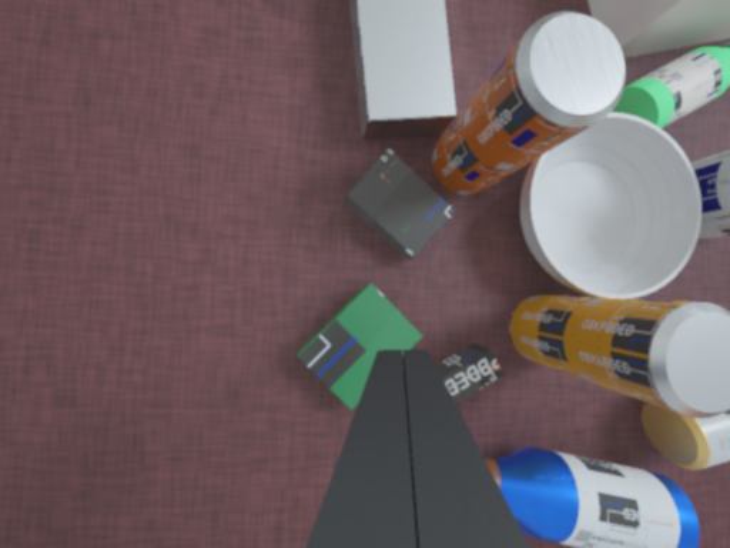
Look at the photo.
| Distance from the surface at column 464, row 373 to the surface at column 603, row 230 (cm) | 17 |
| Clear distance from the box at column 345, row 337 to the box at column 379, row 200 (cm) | 3 |
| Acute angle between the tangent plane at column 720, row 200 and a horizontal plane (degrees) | 90 |
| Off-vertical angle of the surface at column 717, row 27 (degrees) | 0 |
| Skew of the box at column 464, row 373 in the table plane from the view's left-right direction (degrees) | 29 |
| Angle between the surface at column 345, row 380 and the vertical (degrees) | 90 |
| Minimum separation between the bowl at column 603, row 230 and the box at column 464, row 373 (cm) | 7 |
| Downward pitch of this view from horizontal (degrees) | 83 |
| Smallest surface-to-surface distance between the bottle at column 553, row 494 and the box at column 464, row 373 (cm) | 4 |
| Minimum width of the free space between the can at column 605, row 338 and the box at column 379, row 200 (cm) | 9 |
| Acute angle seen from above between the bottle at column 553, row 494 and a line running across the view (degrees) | 14 |
